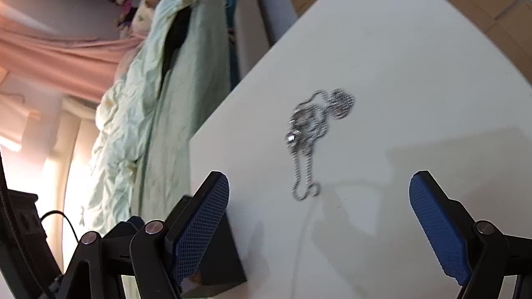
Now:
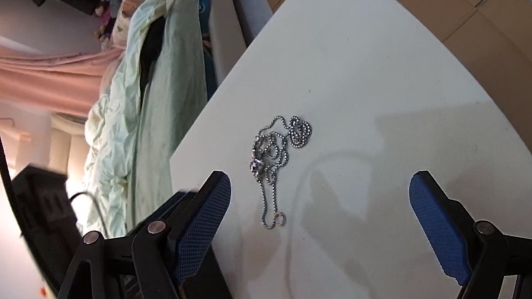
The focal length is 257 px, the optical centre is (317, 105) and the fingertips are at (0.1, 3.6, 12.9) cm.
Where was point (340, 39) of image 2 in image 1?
[384, 24]
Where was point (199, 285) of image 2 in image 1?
[213, 263]
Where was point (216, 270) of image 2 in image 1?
[231, 251]
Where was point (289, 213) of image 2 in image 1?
[324, 183]
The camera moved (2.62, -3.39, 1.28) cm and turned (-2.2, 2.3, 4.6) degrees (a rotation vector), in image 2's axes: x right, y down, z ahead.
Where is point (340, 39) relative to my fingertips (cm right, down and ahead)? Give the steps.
Match in image 1: (384, 24)
Lens distortion: too large to triangulate
Depth by eye ≈ 20.8 cm
Right of the camera ≈ 2.0 cm
Down from the camera ≈ -5.5 cm
Offset = (right, down, depth) - fingertips = (2.0, -5.5, 20.8) - (0.1, 3.6, 12.9) = (1.9, -9.1, 7.9) cm
Between the fingers? no
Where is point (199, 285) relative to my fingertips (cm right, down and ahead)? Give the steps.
Match in image 1: (213, 263)
Lens distortion: too large to triangulate
Depth by eye ≈ 21.5 cm
Right of the camera ≈ -13.4 cm
Down from the camera ≈ 20.4 cm
Offset = (right, down, depth) - fingertips = (-13.4, 20.4, 21.5) - (0.1, 3.6, 12.9) = (-13.5, 16.8, 8.6) cm
Between the fingers? no
